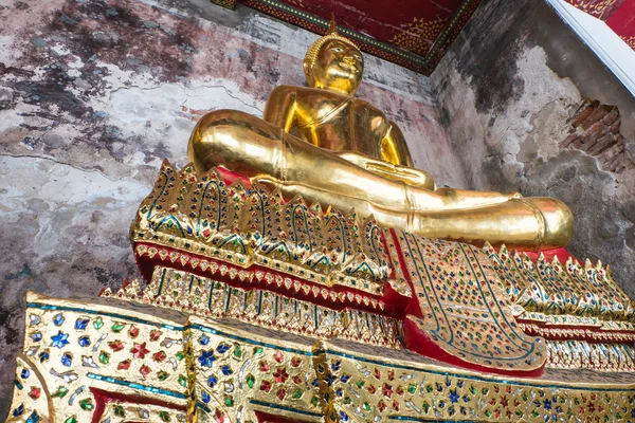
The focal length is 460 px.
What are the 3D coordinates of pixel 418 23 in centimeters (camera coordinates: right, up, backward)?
(77, 143, -349)

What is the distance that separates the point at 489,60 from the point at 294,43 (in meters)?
1.34

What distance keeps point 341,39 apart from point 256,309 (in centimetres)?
222

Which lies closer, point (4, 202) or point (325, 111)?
point (4, 202)

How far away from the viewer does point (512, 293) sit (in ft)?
4.01

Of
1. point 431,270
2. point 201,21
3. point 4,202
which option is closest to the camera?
point 431,270

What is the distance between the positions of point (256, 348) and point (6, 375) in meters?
0.91

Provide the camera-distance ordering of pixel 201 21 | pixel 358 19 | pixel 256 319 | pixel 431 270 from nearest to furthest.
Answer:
pixel 256 319 < pixel 431 270 < pixel 201 21 < pixel 358 19

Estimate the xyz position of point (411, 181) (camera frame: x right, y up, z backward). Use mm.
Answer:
(388, 125, -1902)

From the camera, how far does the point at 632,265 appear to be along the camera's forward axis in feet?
6.25

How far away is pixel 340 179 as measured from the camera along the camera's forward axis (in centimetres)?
150

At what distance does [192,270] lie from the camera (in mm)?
976

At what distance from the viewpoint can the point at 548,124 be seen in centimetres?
253

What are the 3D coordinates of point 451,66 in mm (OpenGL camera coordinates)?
(1027, 1116, -3520)

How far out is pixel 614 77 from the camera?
7.09ft

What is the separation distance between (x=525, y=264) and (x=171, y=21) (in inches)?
93.3

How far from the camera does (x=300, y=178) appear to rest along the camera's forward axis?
1.45 m

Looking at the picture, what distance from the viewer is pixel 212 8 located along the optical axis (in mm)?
2939

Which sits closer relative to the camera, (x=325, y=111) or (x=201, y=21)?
(x=325, y=111)

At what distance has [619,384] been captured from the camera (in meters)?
1.01

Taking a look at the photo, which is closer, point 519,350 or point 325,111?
point 519,350

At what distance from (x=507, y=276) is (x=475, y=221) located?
0.79 feet

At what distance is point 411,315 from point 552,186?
5.67ft
